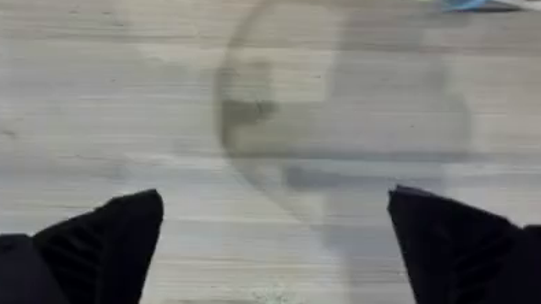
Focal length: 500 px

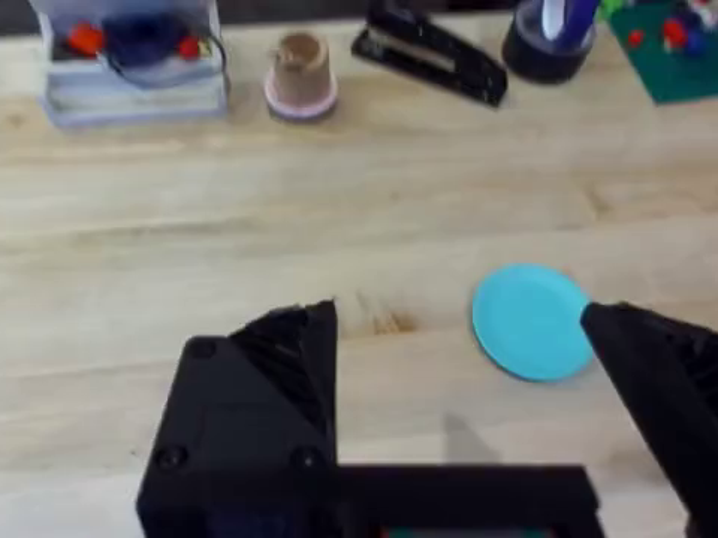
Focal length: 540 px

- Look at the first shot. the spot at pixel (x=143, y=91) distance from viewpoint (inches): 16
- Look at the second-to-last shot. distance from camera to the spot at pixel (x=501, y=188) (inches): 16
